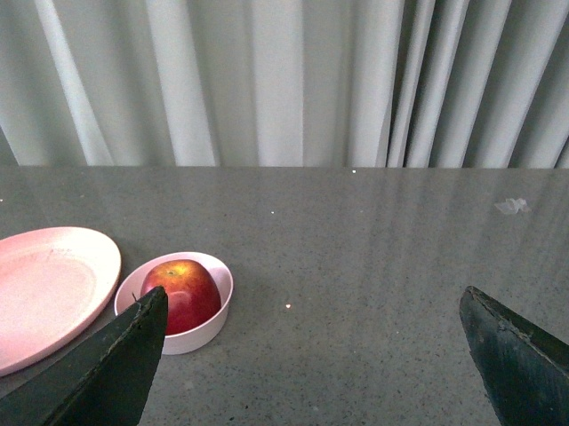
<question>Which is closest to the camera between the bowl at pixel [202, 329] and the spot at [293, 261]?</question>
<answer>It's the bowl at pixel [202, 329].</answer>
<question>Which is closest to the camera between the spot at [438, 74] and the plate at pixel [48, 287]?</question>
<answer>It's the plate at pixel [48, 287].</answer>
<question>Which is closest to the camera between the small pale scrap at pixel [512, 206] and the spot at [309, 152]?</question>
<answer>It's the small pale scrap at pixel [512, 206].</answer>
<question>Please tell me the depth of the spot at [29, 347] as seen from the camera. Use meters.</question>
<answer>Roughly 0.358 m from the viewpoint.</answer>
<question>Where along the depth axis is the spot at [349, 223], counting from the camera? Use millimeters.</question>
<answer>Roughly 551 mm from the viewpoint.</answer>
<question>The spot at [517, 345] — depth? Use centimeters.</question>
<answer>Maybe 7.8 cm.</answer>
